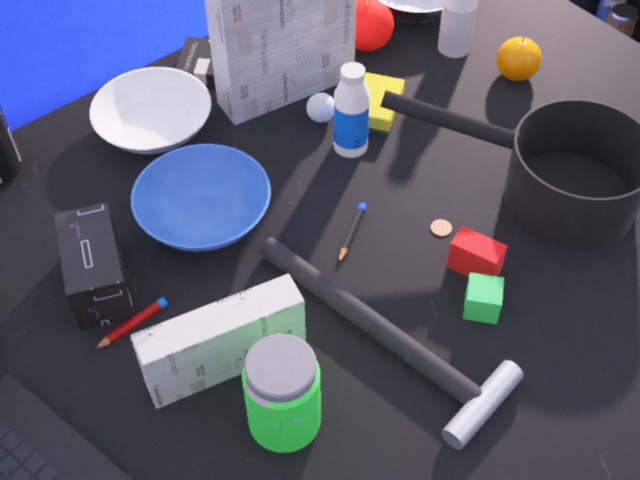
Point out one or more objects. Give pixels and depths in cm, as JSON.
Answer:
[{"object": "coin", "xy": [441, 228], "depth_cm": 107.9}, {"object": "bottle", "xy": [351, 112], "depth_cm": 109.6}]

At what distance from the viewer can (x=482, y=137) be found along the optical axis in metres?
1.054

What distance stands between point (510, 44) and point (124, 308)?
2.127 ft

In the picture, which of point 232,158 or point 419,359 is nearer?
point 419,359

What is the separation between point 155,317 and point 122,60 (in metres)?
1.706

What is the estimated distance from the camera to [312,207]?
1104mm

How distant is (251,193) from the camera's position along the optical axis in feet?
3.587

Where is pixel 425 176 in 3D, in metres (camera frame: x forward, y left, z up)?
(1.137, -0.138, 0.083)

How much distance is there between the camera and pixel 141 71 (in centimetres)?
120.8

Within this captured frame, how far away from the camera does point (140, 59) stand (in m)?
2.546

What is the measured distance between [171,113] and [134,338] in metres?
0.433

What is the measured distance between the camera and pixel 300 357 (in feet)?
2.717

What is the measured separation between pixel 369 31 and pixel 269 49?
18.4 cm

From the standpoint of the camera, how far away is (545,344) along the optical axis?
0.975 metres

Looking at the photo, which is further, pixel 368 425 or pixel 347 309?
pixel 347 309

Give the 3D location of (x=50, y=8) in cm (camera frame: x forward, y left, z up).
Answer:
(270.2, 83.8, 72.0)

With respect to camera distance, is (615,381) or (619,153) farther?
(619,153)

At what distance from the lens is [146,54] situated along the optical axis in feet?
8.400
